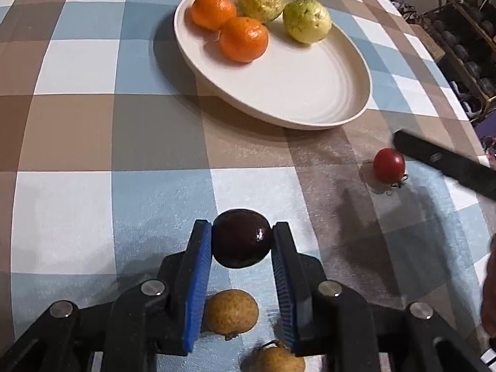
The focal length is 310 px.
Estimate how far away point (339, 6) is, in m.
0.424
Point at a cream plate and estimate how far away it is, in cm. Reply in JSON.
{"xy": [298, 99], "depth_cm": 26.6}
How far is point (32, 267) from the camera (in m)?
0.134
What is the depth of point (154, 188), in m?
0.185
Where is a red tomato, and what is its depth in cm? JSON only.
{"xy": [388, 163], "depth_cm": 23.4}
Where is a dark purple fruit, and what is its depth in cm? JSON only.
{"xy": [242, 245], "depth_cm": 11.9}
